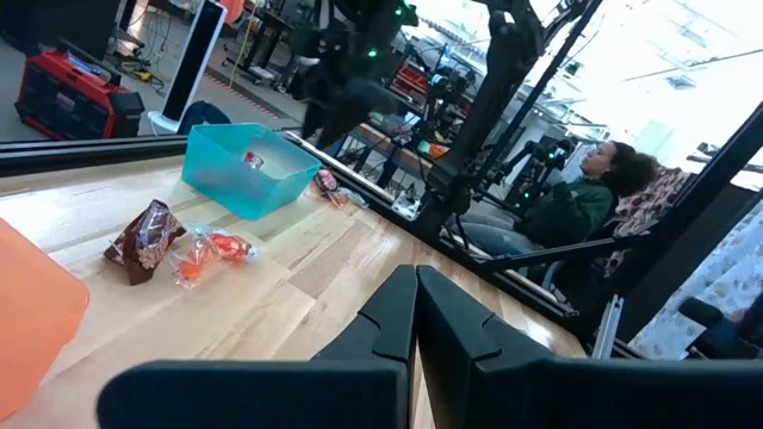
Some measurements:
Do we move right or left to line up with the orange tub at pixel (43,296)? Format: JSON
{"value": "left"}

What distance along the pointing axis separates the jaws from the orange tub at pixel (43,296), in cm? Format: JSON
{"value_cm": 5.8}

